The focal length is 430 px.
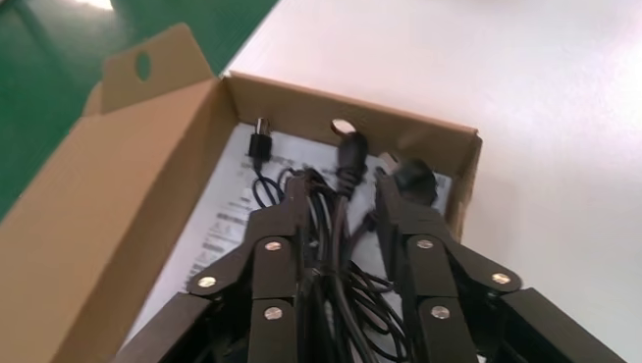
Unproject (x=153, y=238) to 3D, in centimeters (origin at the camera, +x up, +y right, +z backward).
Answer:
(-3.8, -11.1, -27.9)

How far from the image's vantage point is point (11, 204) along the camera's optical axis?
114.8 cm

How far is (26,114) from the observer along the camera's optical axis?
4.228 feet

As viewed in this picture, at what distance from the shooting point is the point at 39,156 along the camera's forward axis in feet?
4.000

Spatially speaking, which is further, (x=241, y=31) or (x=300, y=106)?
(x=241, y=31)

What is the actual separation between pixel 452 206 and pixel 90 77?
1413mm

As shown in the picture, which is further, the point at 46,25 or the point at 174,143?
the point at 46,25

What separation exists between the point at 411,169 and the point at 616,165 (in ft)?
0.500

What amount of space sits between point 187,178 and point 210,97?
5.9 centimetres

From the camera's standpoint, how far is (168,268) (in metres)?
0.291

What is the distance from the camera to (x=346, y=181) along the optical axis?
11.59 inches

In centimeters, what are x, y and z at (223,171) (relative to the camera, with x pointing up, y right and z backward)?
(0.8, -7.4, -32.2)

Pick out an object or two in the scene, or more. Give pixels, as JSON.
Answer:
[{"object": "cord", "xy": [328, 240]}]

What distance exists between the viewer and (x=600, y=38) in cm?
36.6

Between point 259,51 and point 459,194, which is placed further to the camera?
point 259,51

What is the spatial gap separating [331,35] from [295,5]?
5.2 cm

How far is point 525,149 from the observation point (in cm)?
31.6

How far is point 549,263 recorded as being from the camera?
0.275 metres
